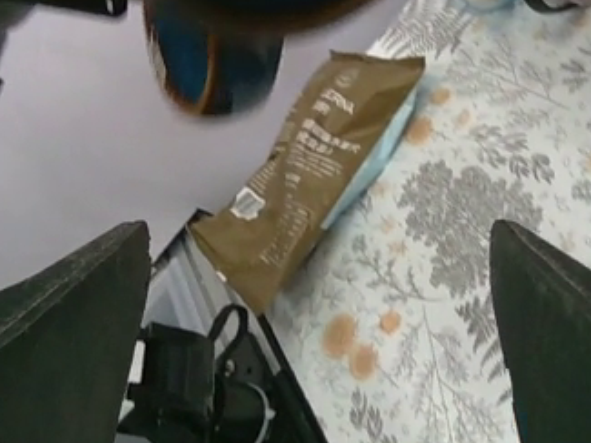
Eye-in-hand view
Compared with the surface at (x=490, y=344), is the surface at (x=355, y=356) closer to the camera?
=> nope
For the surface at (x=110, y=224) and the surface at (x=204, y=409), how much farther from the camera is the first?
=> 28 centimetres
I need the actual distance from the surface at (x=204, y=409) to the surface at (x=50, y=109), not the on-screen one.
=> 37 centimetres
